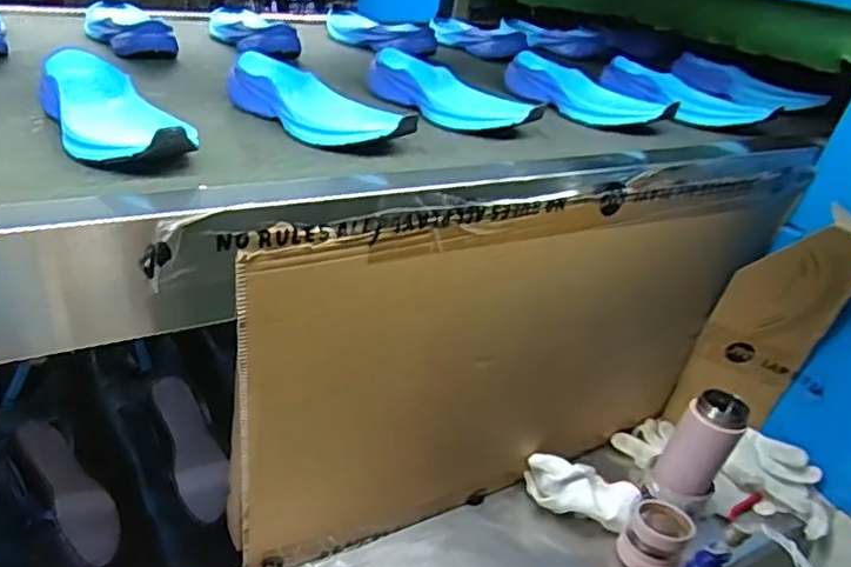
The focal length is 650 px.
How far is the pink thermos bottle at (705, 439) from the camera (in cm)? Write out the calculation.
Opposite edges: (730, 393), (668, 499)
Real size ≈ 15.2 cm
Size in the image = sqrt((730 - 668)^2 + (499 - 393)^2) = 123 px
Distance from the camera = focal length * real size / size in the image = 650 * 15.2 / 123 = 80.3 cm
